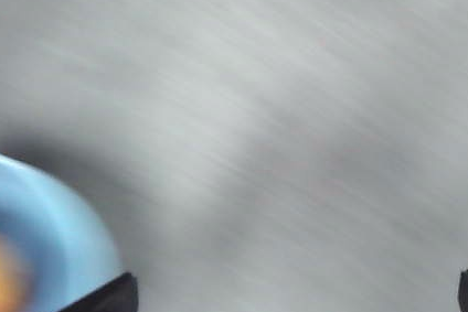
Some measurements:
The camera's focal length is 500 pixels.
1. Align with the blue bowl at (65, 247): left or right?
Left
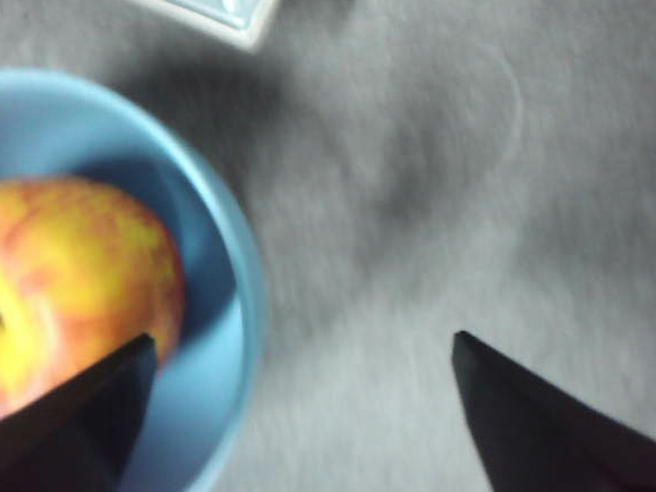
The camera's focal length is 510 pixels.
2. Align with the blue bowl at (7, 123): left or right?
Left
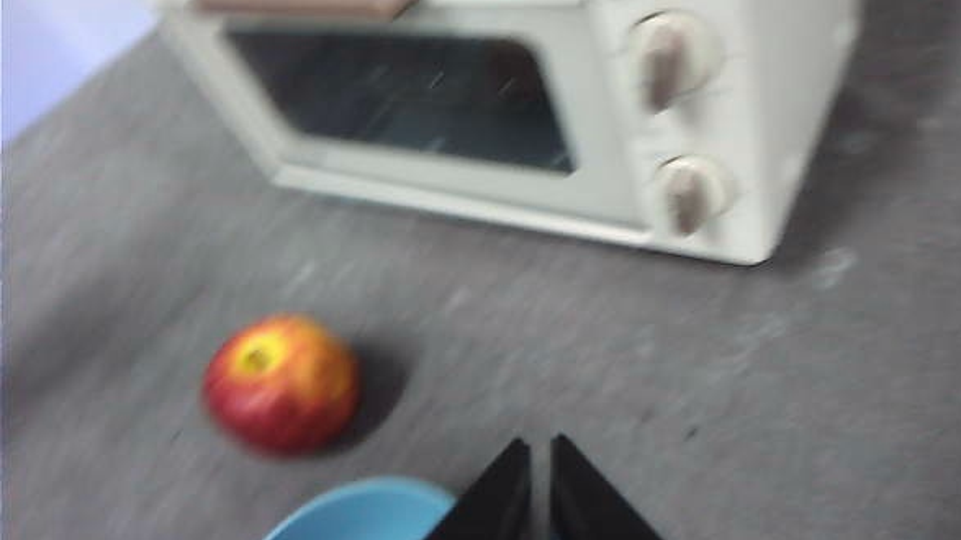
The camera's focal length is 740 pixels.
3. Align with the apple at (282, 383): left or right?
Left
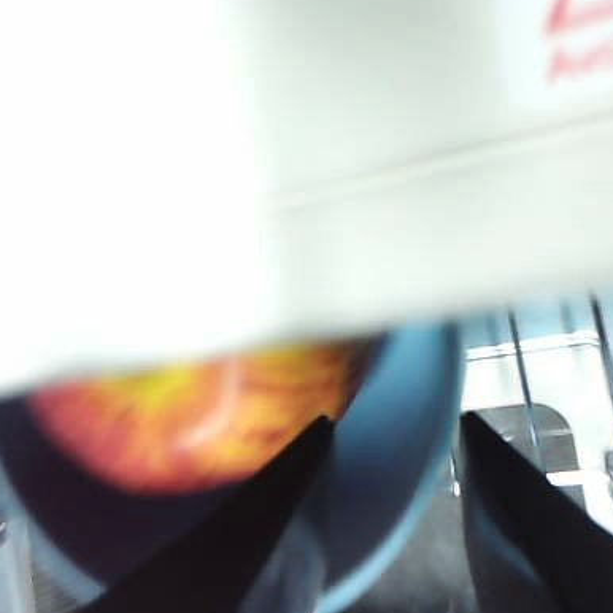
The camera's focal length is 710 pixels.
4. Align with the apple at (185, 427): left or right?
Left
